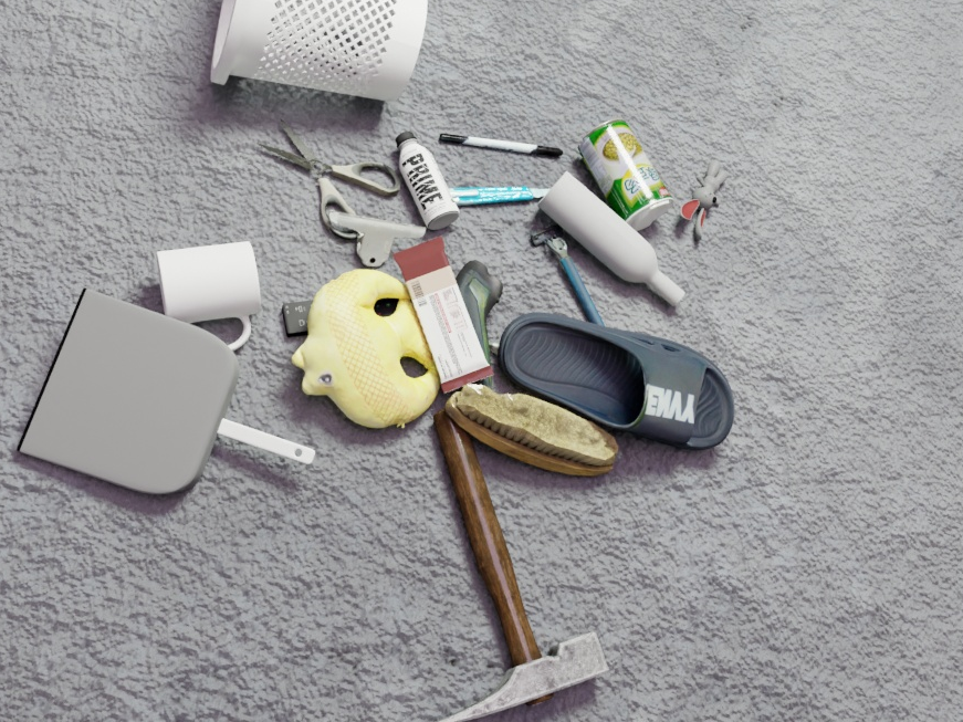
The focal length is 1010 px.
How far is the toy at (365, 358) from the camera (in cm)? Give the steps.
Opposite edges: (364, 268), (365, 427)
Physical span ≈ 16.3 cm
Span in the image = √((365 - 364)² + (427 - 268)²) = 159 px
Distance = focal length × physical span / span in the image = 1010 × 16.3 / 159 = 103.5 cm
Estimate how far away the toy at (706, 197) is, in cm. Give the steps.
Opposite edges: (725, 170), (693, 237)
Physical span ≈ 9.1 cm
Span in the image = √((725 - 693)² + (237 - 170)²) = 74 px
Distance = focal length × physical span / span in the image = 1010 × 9.1 / 74 = 124.2 cm
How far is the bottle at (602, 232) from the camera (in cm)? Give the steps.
Opposite edges: (551, 187), (681, 301)
Physical span ≈ 19.9 cm
Span in the image = √((681 - 551)² + (301 - 187)²) = 173 px
Distance = focal length × physical span / span in the image = 1010 × 19.9 / 173 = 116.2 cm
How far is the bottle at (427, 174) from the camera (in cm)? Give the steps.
Opposite edges: (401, 132), (447, 228)
Physical span ≈ 12.0 cm
Span in the image = √((447 - 401)² + (228 - 132)²) = 106 px
Distance = focal length × physical span / span in the image = 1010 × 12.0 / 106 = 114.3 cm
